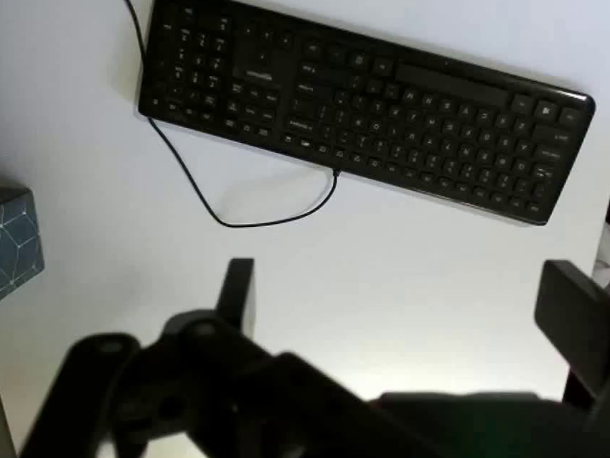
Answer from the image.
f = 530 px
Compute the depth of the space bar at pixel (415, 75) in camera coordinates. Somewhere near 20.5 inches.
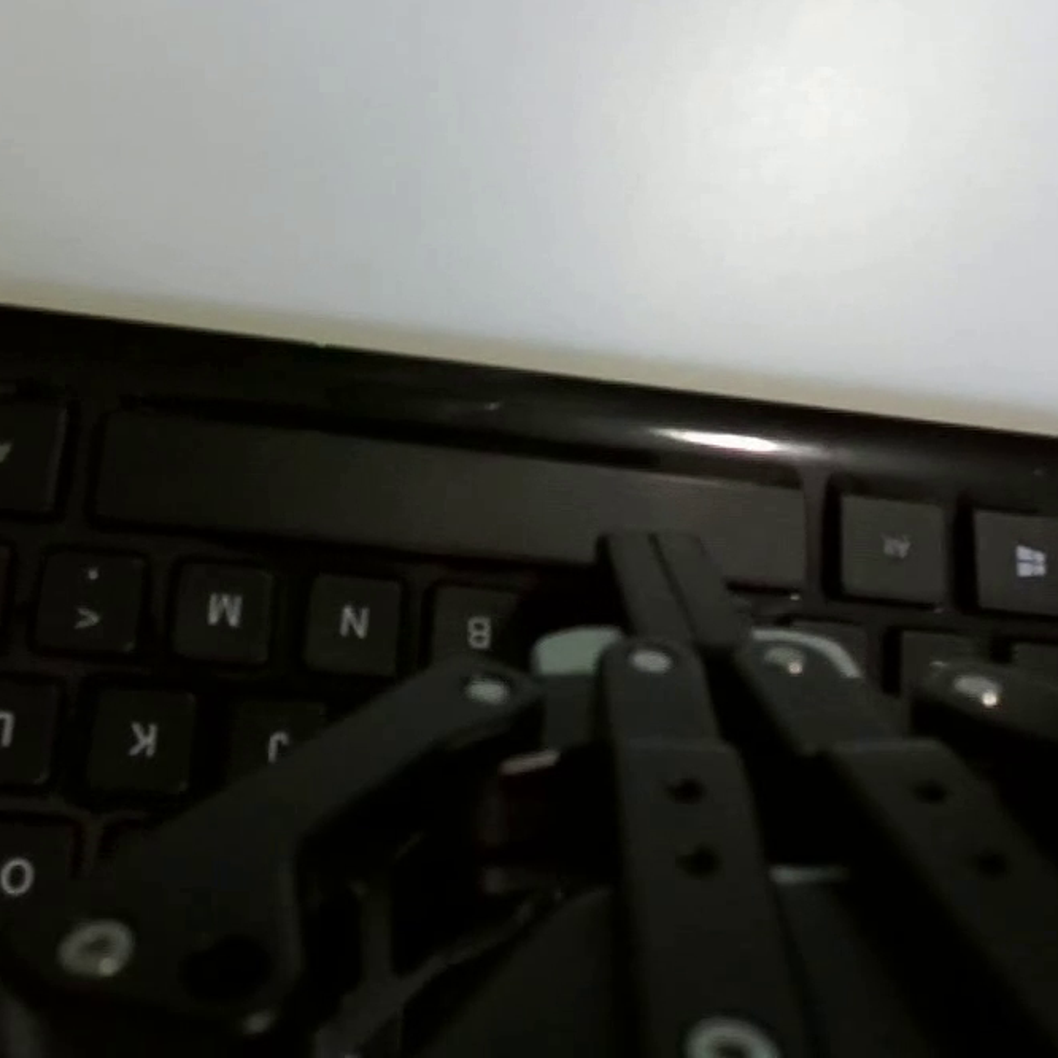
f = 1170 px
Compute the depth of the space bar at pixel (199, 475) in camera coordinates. Somewhere near 6.8 inches.
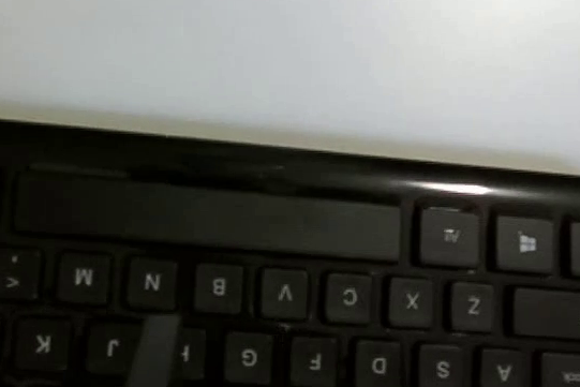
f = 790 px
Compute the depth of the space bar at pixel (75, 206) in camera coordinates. Somewhere near 8.7 inches.
